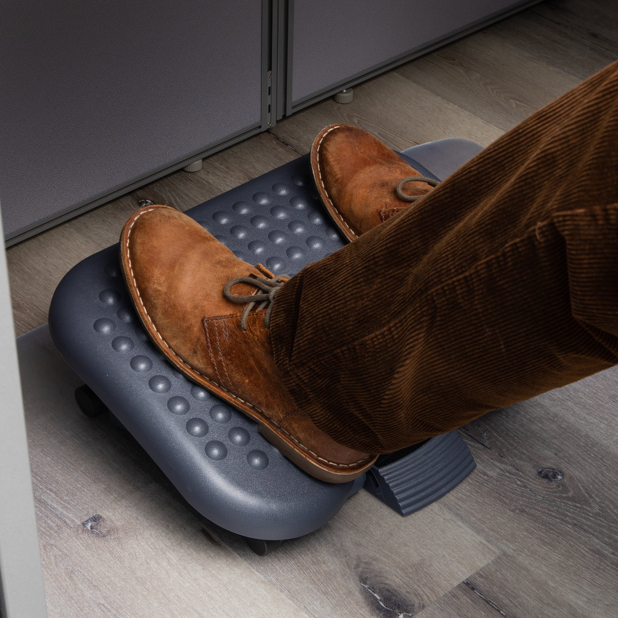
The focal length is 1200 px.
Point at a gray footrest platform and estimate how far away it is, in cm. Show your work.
Pixel: (207, 421)
Edge pixels: (188, 210), (309, 532)
Apparent size = √((309 − 188)² + (532 − 210)²) = 344 px
Physical size ≈ 30.2 cm
Depth = focal length × physical size ÷ apparent size = 1200 × 30.2 ÷ 344 = 105.3 cm
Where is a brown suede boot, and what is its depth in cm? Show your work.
Pixel: (222, 332)
Edge pixels: (133, 213), (337, 482)
Apparent size = √((337 − 133)² + (482 − 213)²) = 338 px
Physical size ≈ 28.8 cm
Depth = focal length × physical size ÷ apparent size = 1200 × 28.8 ÷ 338 = 102.2 cm
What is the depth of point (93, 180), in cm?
133.2
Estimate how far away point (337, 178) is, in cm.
119.5
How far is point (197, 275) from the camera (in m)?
1.04
